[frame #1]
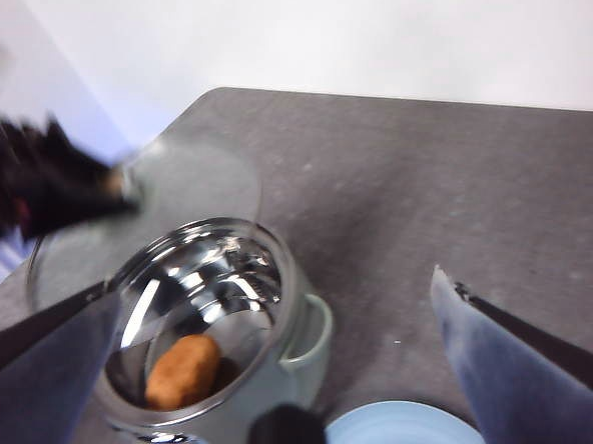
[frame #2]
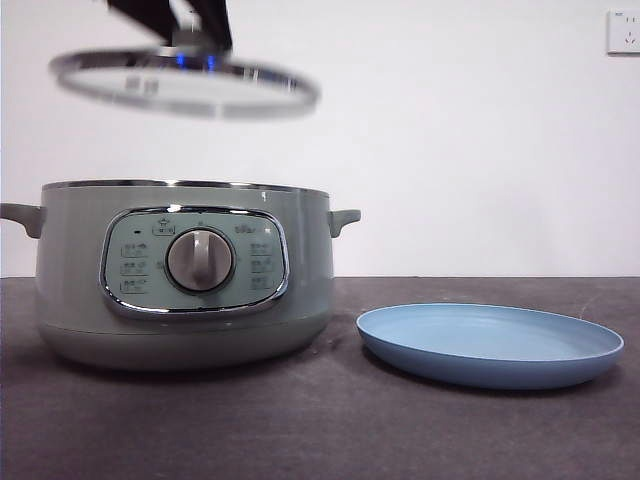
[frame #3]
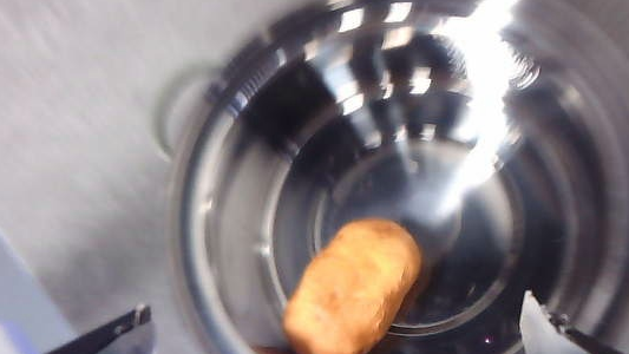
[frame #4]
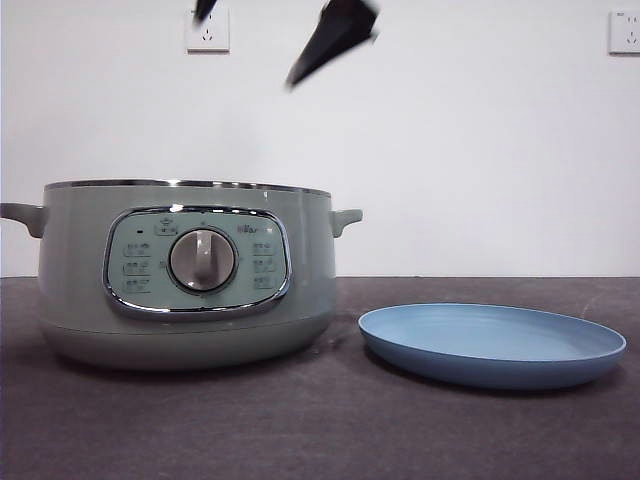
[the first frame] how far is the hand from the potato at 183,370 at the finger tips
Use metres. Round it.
0.36 m
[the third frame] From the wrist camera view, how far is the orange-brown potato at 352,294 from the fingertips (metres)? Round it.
0.15 m
